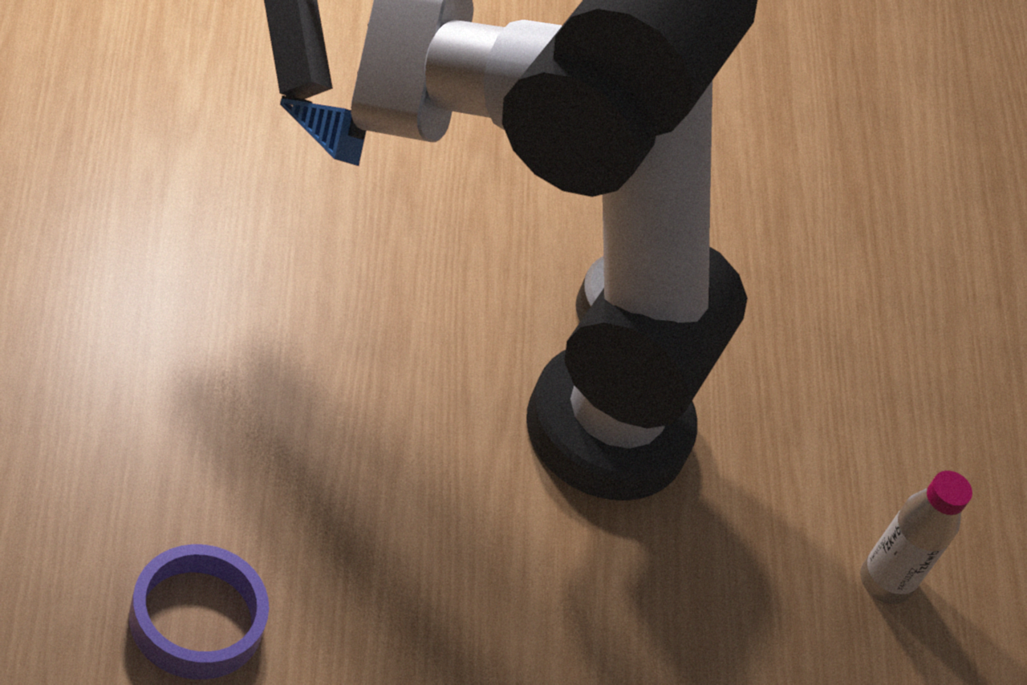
Work out how far the bottle at x=916, y=538 is from the surface at x=692, y=22.
Estimated: 0.46 m.

Based on this photo, what's the distance between the surface at x=590, y=350 and the surface at x=54, y=297?
About 0.41 m, straight-line.

distance from camera to the surface at x=54, y=297?
It's about 1.75 m away.

Which has the lower depth value, the surface at x=692, y=22 or the surface at x=627, y=481?
The surface at x=692, y=22 is closer to the camera.

Along the viewing direction, how far away is the bottle at x=916, y=538?
Estimated at 1.71 m.

How far back from the lens is the surface at x=590, y=350?
About 1.66 m from the camera.

Depth to the surface at x=314, y=54, please.
Approximately 1.66 m.

How far away does the surface at x=854, y=540 sit from the point where this was shot?
Estimated at 1.80 m.

